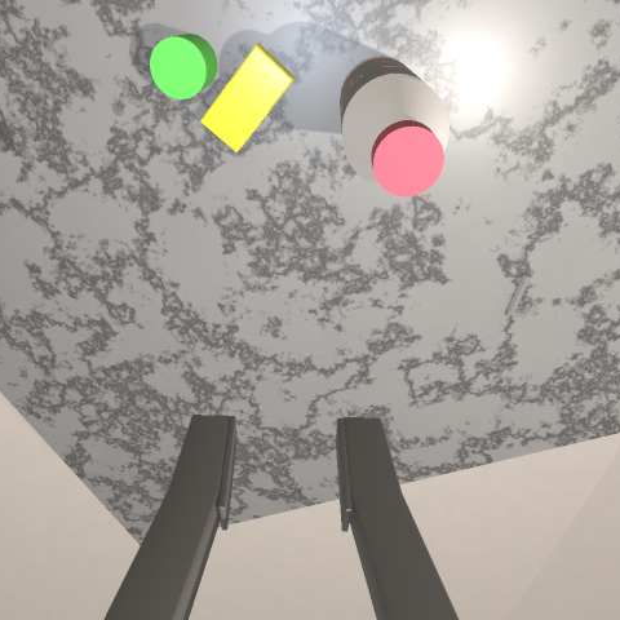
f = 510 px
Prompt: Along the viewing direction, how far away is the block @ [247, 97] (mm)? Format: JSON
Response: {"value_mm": 357}

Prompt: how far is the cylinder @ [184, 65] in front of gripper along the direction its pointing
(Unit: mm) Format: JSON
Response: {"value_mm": 273}

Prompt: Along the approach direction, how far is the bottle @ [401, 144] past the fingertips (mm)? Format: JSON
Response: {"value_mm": 127}

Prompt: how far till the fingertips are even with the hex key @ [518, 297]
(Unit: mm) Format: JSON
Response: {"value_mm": 263}

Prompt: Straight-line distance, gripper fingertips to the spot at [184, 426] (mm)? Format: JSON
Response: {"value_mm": 443}

